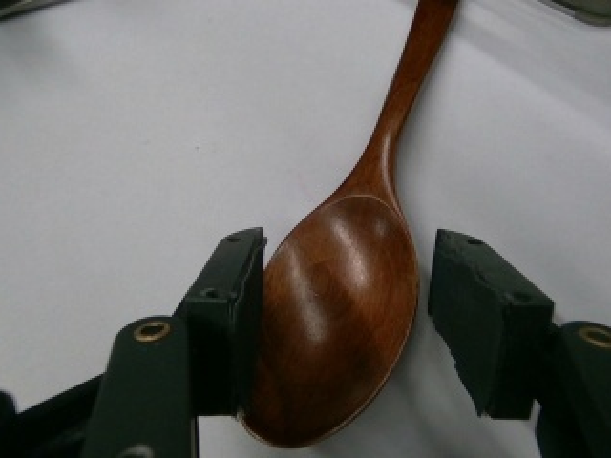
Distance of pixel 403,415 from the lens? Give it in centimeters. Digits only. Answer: 9.7
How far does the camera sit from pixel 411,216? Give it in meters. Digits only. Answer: 0.117
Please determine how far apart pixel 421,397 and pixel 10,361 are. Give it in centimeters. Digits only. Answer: 12.1
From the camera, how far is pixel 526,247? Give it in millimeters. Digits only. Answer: 108
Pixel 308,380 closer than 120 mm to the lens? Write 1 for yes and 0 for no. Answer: 1
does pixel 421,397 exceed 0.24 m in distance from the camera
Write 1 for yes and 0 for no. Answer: 0
